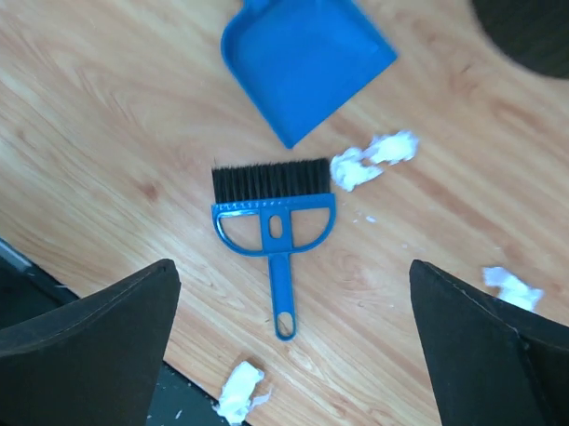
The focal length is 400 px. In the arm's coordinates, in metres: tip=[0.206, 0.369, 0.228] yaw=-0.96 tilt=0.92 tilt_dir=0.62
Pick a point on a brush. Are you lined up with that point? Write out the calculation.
Brush: at (267, 191)
Going straight down, the gripper lands at: (295, 253)
Gap right in the image ≈ -0.023 m
Gap up in the image ≈ 0.055 m
Image right, in the arm's axes = (cos(yaw), sin(yaw)) = (cos(-0.96), sin(-0.96)) = (0.574, -0.819)
Image up, in the arm's axes = (-sin(yaw), cos(yaw)) = (0.819, 0.574)
Move = gap right × image right + gap up × image up = -0.023 × (0.574, -0.819) + 0.055 × (0.819, 0.574) = (0.032, 0.050) m
Target = tip + move = (0.206, 0.369) + (0.032, 0.050) = (0.238, 0.419) m
Length of the move = √(0.032² + 0.050²) = 0.059 m
Lined up (within 0.02 m)? 0.059 ≥ 0.02, so no
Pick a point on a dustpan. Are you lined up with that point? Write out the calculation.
Dustpan: at (305, 48)
Going straight down, the gripper lands at: (295, 253)
Gap right in the image ≈ 0.011 m
Gap up in the image ≈ 0.181 m
Image right, in the arm's axes = (cos(yaw), sin(yaw)) = (cos(-0.96), sin(-0.96)) = (0.574, -0.819)
Image up, in the arm's axes = (-sin(yaw), cos(yaw)) = (0.819, 0.574)
Move = gap right × image right + gap up × image up = 0.011 × (0.574, -0.819) + 0.181 × (0.819, 0.574) = (0.155, 0.095) m
Target = tip + move = (0.206, 0.369) + (0.155, 0.095) = (0.361, 0.464) m
Length of the move = √(0.155² + 0.095²) = 0.182 m
Lined up (within 0.02 m)? 0.182 ≥ 0.02, so no
